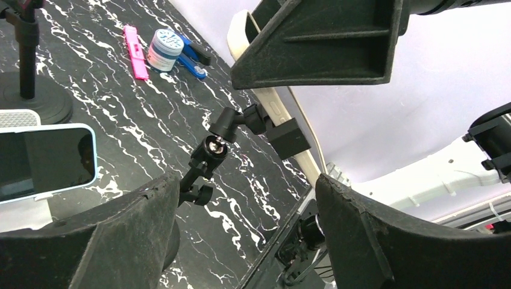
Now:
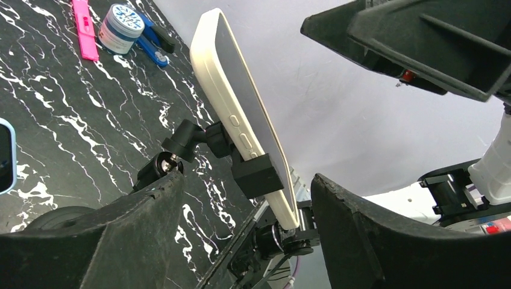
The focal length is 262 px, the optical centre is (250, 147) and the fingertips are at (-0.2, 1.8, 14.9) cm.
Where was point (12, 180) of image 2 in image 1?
[94, 177]
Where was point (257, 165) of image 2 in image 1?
[285, 127]
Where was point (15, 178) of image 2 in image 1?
[95, 176]
